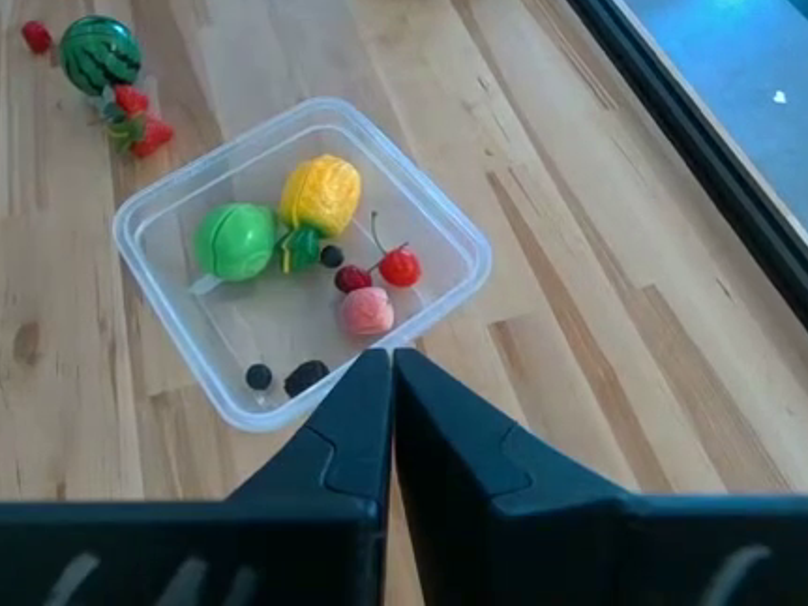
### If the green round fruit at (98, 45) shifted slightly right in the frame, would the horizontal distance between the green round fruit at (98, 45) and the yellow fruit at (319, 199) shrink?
Yes

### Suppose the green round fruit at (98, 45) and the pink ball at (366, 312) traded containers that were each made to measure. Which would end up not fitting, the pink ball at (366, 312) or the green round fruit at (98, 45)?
The green round fruit

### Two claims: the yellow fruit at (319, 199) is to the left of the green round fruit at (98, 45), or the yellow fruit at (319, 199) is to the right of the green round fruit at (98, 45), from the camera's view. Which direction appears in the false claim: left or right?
Left

